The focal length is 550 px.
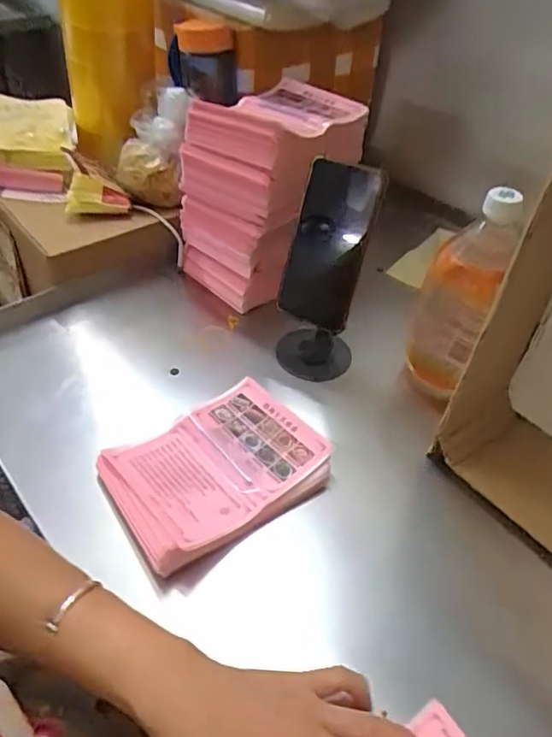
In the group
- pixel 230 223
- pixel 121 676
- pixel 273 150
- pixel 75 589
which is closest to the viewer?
pixel 121 676

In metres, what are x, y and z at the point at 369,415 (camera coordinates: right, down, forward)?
(0.095, 0.047, 0.561)

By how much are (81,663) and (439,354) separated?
0.404 m

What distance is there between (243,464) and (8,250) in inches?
17.81

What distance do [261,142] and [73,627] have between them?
440 mm

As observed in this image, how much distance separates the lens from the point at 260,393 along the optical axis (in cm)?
54.0

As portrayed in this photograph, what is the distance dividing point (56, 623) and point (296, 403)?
0.305 m

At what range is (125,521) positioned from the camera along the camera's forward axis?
17.19 inches

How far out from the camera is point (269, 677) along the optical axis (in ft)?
1.163

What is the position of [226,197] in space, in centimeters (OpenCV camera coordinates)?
(-5.3, -18.4, 59.1)

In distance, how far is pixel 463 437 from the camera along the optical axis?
50.6 centimetres

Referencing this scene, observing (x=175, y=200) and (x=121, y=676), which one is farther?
(x=175, y=200)

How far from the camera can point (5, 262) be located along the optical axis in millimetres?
737

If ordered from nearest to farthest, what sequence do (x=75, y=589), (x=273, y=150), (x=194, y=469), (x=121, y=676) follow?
(x=121, y=676) < (x=75, y=589) < (x=194, y=469) < (x=273, y=150)

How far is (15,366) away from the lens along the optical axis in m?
0.598

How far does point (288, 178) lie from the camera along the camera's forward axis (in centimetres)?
55.1

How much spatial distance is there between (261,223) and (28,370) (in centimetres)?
29.8

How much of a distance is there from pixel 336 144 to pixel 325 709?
0.536m

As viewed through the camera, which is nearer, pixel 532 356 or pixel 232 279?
pixel 532 356

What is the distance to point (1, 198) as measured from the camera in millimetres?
689

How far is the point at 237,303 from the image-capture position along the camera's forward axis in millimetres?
668

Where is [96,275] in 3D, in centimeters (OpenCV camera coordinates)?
(-22.0, -11.3, 67.3)

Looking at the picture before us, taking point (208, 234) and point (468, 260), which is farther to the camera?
point (208, 234)
